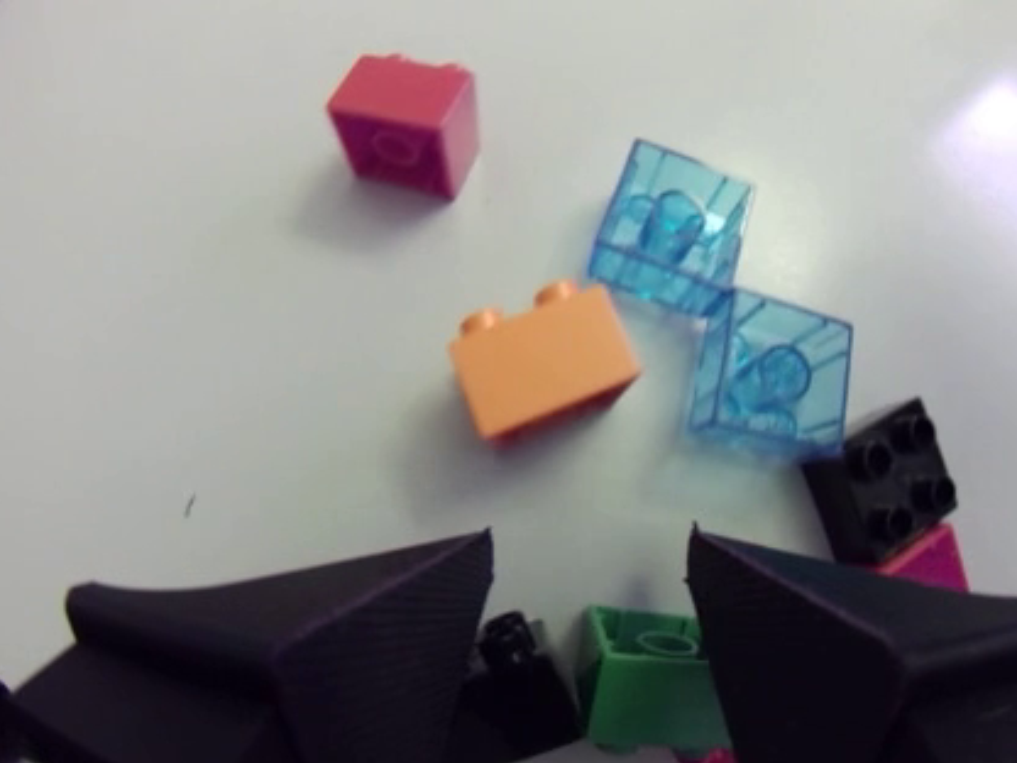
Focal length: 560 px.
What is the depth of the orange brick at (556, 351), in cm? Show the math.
Actual size ≈ 3.2 cm
Endpoints: (461, 389), (623, 326)
Size in the image = √((623 − 461)² + (389 − 326)²) = 174 px
Depth = focal length × actual size / size in the image = 560 × 3.2 / 174 = 10.3 cm
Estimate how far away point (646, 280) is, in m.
0.126
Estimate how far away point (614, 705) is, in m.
0.089
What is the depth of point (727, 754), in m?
0.102
